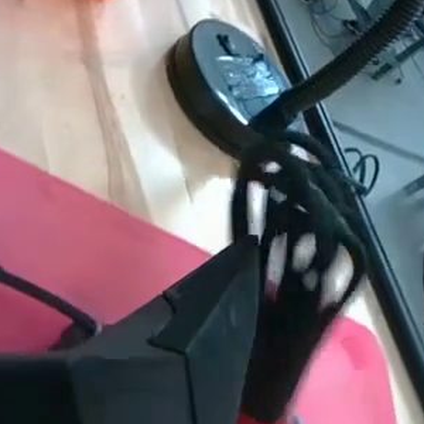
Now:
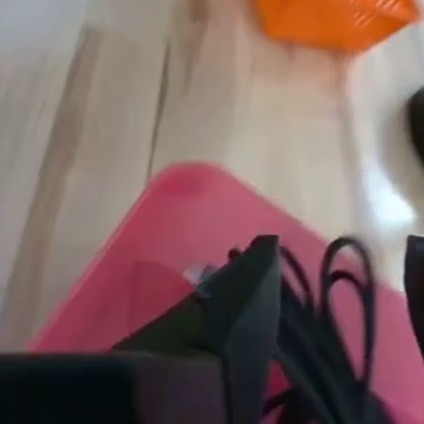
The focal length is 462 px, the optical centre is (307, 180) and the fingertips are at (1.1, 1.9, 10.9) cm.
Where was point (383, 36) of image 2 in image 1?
out of view
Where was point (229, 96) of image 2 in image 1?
out of view
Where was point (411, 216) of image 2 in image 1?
[179, 165]
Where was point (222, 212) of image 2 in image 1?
out of view
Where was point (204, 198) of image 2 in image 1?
out of view
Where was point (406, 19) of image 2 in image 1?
out of view
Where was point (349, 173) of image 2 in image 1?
[103, 121]
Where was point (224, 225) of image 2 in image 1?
out of view
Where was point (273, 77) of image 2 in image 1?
out of view
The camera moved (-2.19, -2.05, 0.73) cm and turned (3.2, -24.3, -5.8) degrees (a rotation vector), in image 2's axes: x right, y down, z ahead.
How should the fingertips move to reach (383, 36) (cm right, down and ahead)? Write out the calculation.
Same point in image 1: out of view, so can't triangulate
Estimated depth ≈ 33.8 cm
Right of the camera = (x - centre x) · depth / focal length = (383 - 307) · 33.8 / 462 = 5.6 cm
Down from the camera = (y - centre y) · depth / focal length = (36 - 180) · 33.8 / 462 = -10.5 cm
From the fingertips = (right, down, depth) - fingertips = (5.6, -10.5, 33.8) - (1.1, 1.9, 10.9) = (4.5, -12.4, 22.9) cm
If I closed now, would that point be between the fingertips? no
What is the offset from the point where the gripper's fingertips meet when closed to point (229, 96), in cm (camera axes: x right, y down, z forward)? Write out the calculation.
Same point in image 1: out of view, so can't triangulate
Estimated depth ≈ 27.1 cm
Right of the camera = (x - centre x) · depth / focal length = (229 - 307) · 27.1 / 462 = -4.6 cm
Down from the camera = (y - centre y) · depth / focal length = (96 - 180) · 27.1 / 462 = -4.9 cm
From the fingertips = (right, down, depth) - fingertips = (-4.6, -4.9, 27.1) - (1.1, 1.9, 10.9) = (-5.7, -6.8, 16.2) cm
If I closed now, would that point be between the fingertips? no
